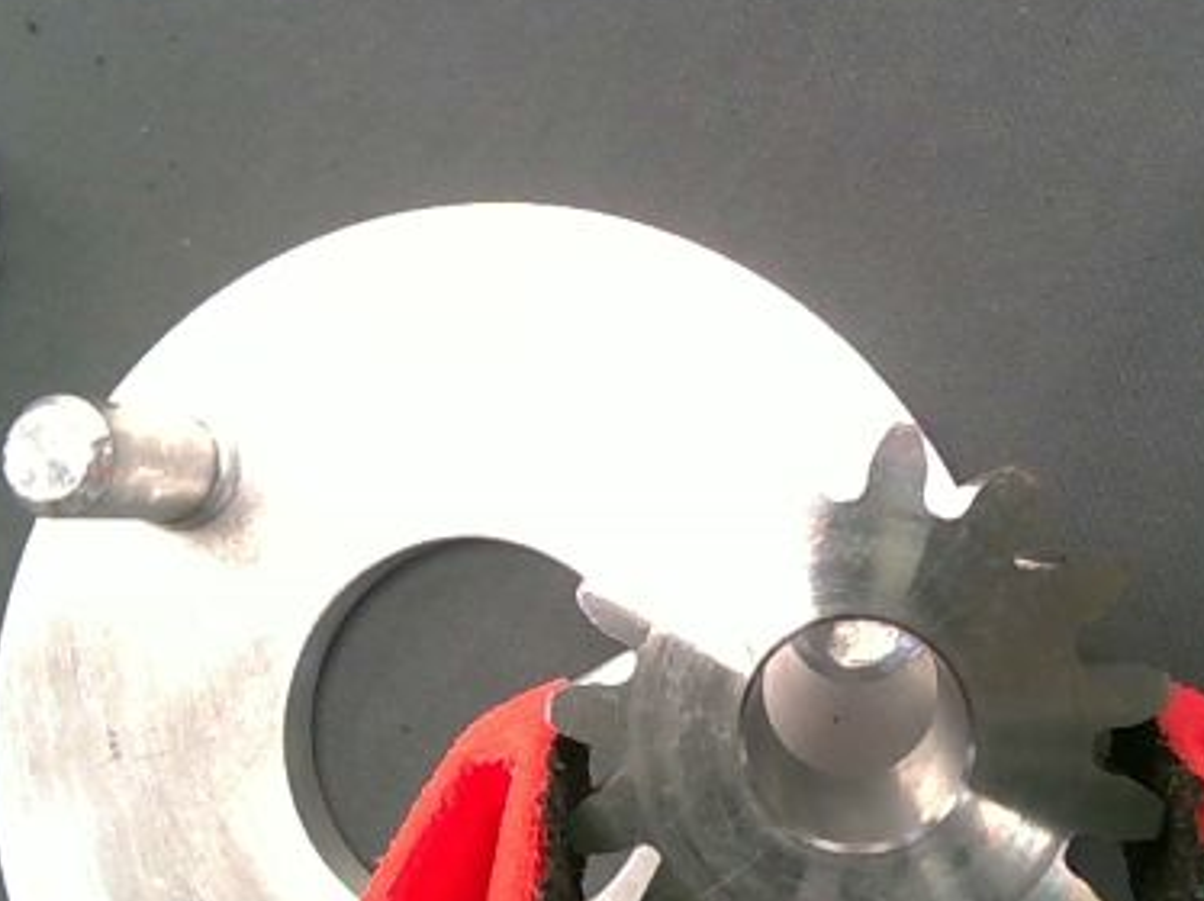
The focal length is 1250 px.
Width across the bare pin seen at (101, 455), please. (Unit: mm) 12 mm
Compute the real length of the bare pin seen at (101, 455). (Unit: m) 0.028 m
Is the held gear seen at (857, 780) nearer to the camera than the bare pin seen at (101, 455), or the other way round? The held gear
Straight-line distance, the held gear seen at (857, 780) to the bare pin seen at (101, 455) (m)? 0.099 m
